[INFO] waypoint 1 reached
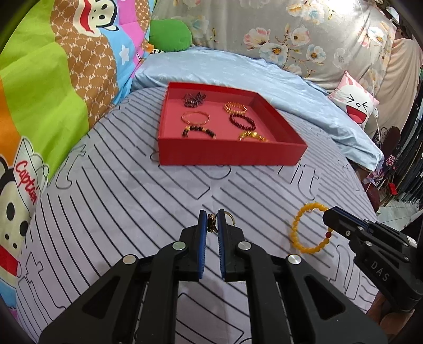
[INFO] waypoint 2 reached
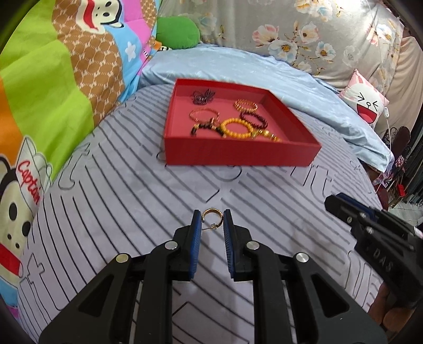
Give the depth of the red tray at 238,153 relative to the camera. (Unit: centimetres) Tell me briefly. Its depth is about 21 cm.
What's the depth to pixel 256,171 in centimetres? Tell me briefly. Pixel 256,171 sits about 23 cm away.
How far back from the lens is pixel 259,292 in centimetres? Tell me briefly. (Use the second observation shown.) It's roughly 5 cm from the lens.
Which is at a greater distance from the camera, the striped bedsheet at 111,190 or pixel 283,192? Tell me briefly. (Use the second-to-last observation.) The more distant is pixel 283,192.
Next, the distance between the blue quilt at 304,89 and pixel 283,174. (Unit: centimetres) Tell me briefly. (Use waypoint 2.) About 58 cm apart.
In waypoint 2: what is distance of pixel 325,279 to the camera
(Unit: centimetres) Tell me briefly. I'd estimate 5 cm.
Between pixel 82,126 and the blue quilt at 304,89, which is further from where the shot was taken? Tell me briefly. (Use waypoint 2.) the blue quilt at 304,89
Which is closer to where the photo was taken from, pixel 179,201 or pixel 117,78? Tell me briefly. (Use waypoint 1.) Pixel 179,201, I think.
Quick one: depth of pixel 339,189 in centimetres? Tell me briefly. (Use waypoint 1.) Approximately 26 cm.
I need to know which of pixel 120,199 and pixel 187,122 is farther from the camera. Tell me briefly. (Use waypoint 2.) My answer is pixel 187,122.
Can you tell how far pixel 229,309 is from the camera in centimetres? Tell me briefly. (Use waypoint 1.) The depth is 12 cm.
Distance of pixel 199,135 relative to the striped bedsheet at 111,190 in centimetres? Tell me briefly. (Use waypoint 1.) About 18 cm apart.
